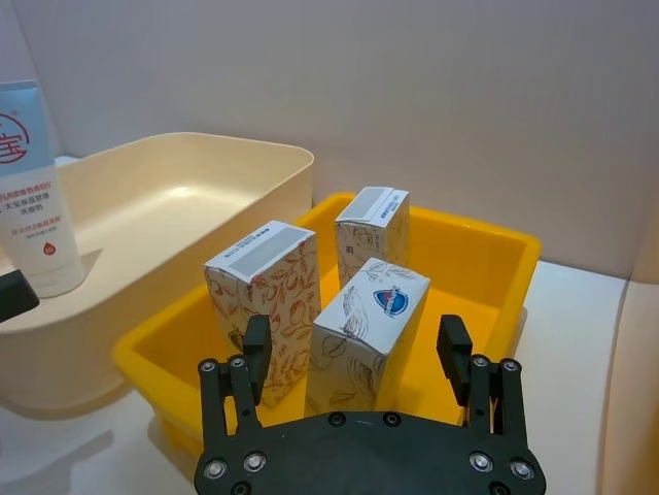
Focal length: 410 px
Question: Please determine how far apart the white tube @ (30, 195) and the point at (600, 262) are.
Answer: 509 mm.

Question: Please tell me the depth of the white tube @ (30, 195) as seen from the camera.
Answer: 326 mm.

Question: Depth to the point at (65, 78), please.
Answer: 638 mm.

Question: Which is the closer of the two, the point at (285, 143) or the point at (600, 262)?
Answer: The point at (600, 262).

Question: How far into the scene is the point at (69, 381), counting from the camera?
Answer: 242 mm.

